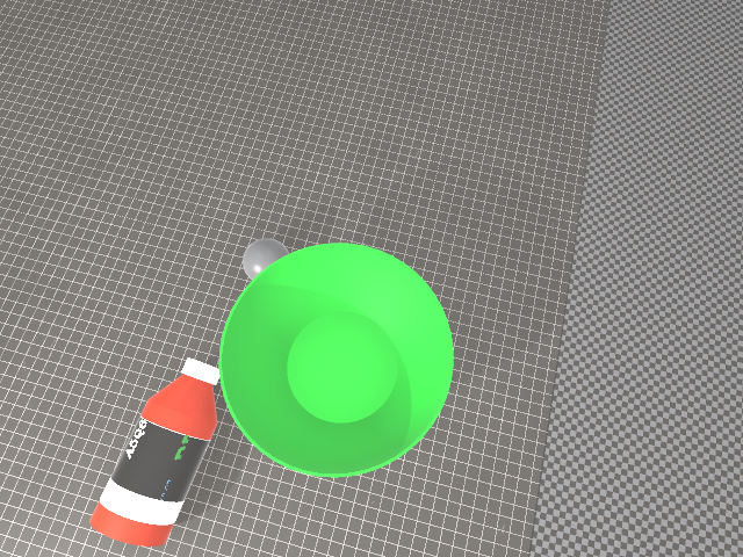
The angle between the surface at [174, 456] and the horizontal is 36°.
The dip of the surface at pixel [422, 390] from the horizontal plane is 63°.
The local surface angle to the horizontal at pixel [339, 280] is 62°.
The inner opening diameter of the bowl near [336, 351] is 16.9 centimeters.
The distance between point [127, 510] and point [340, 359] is 19.4 centimeters.
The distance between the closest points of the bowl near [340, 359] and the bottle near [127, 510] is 2.8 centimeters.
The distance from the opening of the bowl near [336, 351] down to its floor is 7.4 centimeters.
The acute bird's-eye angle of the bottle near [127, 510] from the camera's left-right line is 70°.
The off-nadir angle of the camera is 18°.
